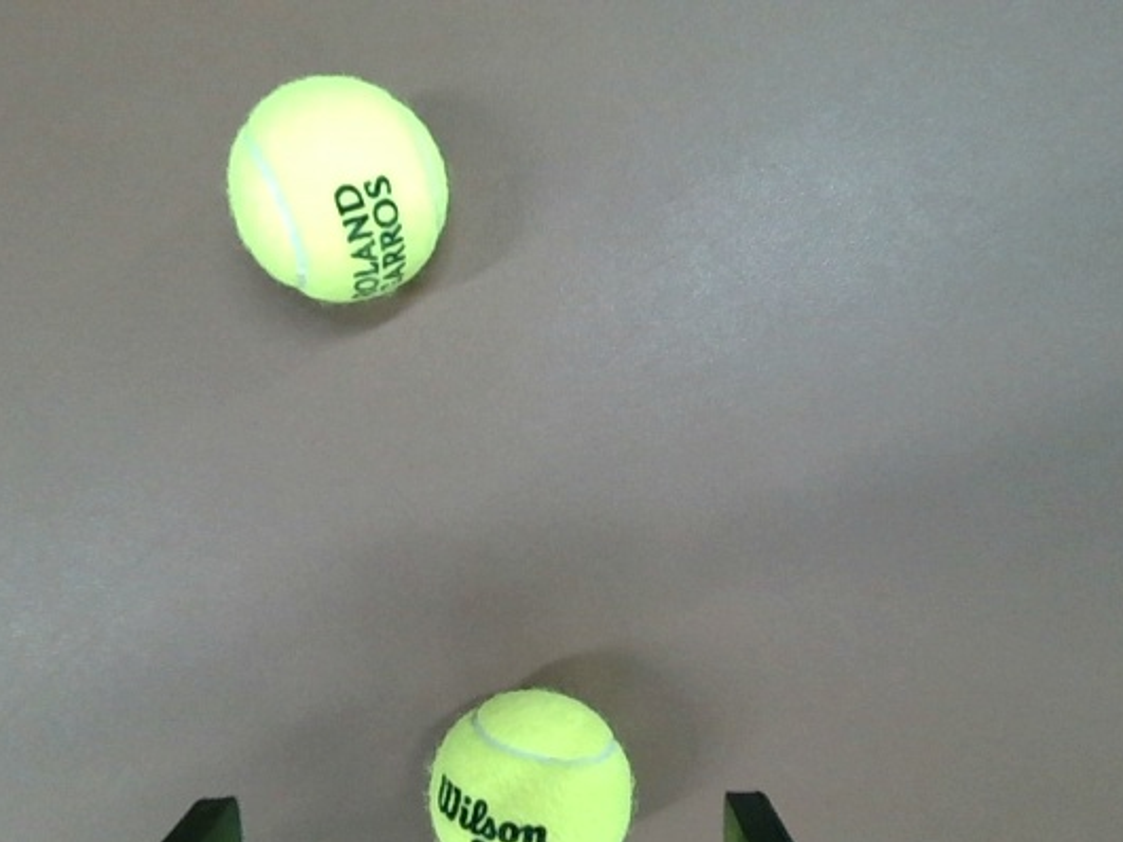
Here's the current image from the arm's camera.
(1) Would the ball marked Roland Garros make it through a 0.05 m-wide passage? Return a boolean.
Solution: False
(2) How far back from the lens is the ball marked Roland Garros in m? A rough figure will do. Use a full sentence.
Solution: From where the picture was taken, the ball marked Roland Garros is about 0.23 m away.
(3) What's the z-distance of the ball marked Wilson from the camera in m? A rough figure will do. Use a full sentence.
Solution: Relative to the camera, the ball marked Wilson sits at a depth of 0.25 m.
